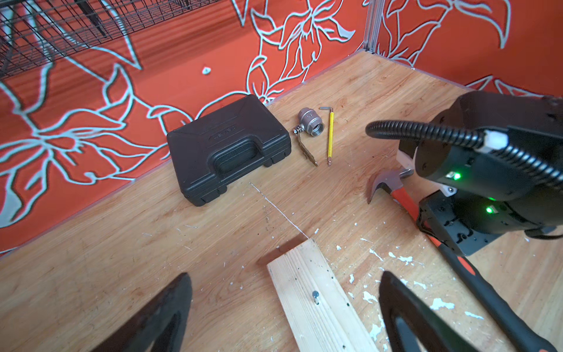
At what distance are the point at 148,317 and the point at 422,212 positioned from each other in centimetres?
31.0

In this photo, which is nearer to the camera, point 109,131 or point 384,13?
point 109,131

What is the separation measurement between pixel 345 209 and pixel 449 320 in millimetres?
186

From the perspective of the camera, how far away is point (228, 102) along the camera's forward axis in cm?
51.2

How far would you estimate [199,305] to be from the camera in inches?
11.94

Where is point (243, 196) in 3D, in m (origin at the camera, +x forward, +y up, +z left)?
(0.406, -0.050, 0.085)

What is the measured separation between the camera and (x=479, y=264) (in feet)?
0.94

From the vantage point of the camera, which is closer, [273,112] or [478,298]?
[478,298]

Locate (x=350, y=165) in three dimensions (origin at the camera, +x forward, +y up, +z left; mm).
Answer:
(415, 9, -138)

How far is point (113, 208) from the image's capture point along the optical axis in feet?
1.44

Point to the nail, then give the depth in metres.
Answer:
(315,295), 0.236 metres

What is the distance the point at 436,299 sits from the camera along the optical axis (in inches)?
10.62

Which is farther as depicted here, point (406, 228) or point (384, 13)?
point (384, 13)

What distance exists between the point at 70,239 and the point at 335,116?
64.1 cm

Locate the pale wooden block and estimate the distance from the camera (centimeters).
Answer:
(304, 275), 27.3 centimeters

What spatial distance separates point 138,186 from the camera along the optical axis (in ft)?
1.53

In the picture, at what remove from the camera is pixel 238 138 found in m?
0.41

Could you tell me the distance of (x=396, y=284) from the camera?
0.08 m

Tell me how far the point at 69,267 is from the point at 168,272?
0.21m
